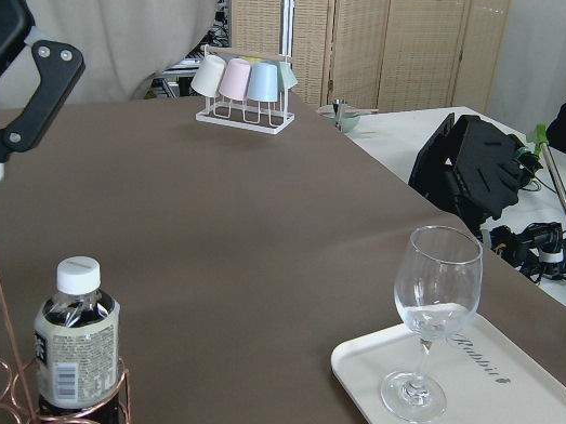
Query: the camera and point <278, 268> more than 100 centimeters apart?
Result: no
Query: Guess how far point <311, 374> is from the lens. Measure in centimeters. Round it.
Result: 57 centimeters
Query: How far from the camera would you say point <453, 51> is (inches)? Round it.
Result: 94 inches
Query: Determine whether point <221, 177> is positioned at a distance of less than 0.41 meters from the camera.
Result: no
